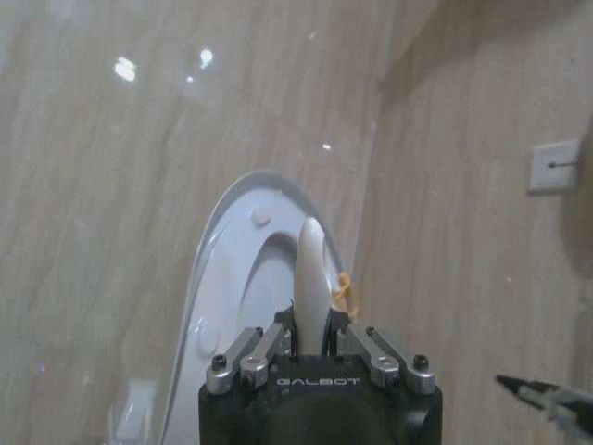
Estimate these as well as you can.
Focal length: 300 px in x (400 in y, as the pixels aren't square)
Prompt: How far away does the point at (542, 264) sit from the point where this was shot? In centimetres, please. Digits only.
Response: 65.7

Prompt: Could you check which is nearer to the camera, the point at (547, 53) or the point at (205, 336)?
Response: point at (205, 336)

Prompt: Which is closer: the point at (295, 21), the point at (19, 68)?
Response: point at (19, 68)

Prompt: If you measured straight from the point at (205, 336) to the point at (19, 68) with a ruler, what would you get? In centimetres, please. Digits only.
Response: 56.9

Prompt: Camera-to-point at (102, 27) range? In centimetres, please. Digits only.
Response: 68.8

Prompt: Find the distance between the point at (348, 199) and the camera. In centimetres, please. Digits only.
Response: 113.4

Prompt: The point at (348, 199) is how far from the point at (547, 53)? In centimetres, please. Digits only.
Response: 64.0

